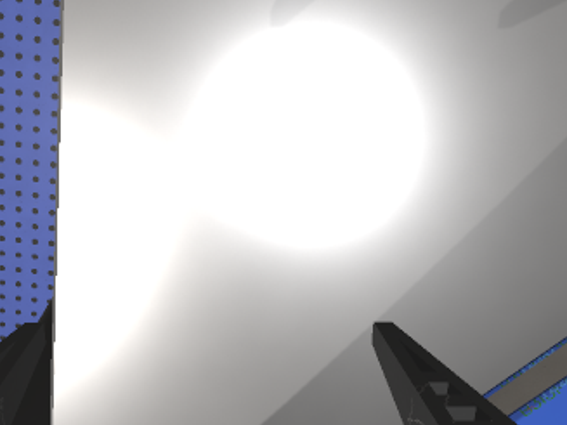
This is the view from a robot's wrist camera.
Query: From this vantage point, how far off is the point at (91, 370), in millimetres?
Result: 245 mm
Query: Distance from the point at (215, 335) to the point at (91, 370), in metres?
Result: 0.062 m
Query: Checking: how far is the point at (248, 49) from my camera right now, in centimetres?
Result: 20.2 cm
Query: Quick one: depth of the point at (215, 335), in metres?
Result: 0.246 m
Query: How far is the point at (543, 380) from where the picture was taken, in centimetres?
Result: 26.0 cm
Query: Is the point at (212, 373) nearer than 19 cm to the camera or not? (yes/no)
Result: no
